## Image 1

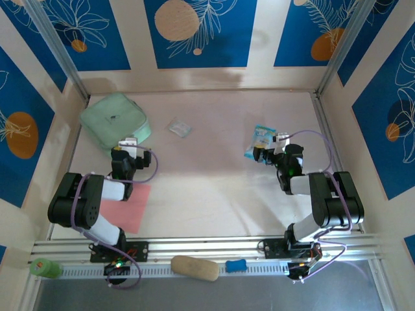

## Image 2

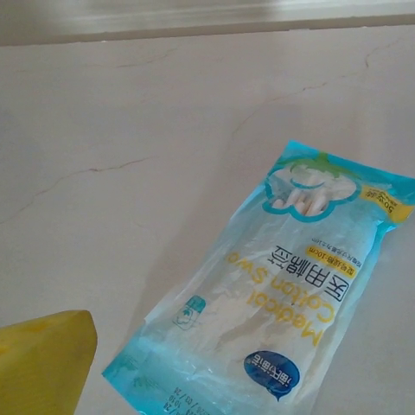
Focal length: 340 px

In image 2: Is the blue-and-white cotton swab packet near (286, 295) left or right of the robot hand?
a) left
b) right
b
